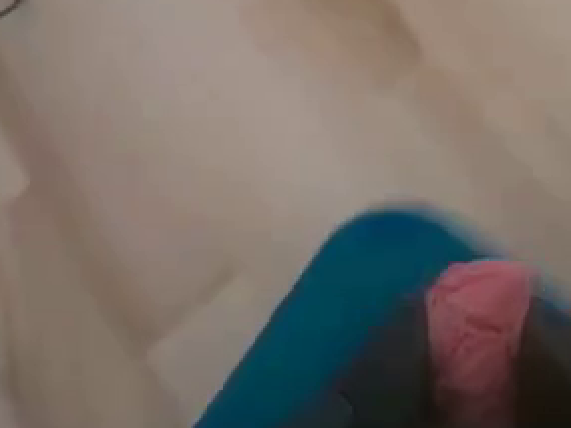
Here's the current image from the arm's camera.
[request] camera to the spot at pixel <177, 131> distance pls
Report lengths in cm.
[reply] 24.0
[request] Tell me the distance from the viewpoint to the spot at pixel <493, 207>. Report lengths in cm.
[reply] 19.3
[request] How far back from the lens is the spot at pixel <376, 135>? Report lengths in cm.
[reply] 21.2
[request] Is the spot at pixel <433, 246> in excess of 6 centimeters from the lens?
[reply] yes
